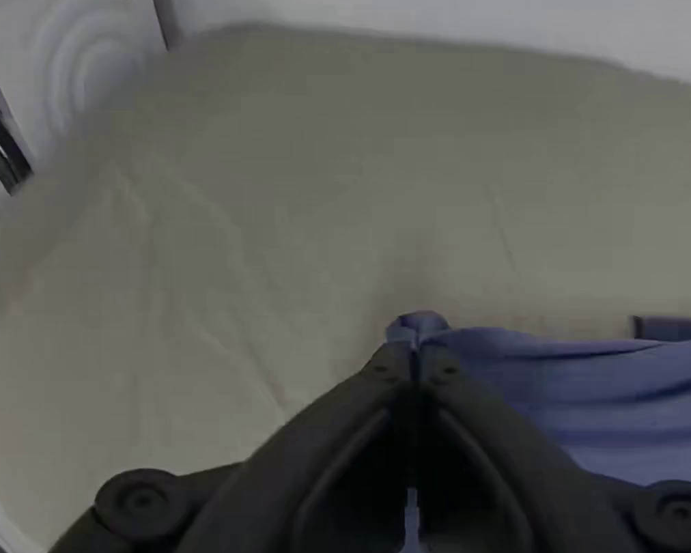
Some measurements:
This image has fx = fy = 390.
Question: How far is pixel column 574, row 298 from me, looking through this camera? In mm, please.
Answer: Its depth is about 362mm.

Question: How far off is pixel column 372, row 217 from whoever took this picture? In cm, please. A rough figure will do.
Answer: Depth: 46cm.

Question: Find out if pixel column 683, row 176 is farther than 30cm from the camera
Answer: yes

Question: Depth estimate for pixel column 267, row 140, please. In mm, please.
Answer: Approximately 566mm.

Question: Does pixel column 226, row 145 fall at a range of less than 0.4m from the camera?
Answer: no

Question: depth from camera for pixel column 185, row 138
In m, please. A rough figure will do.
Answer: The depth is 0.59m.

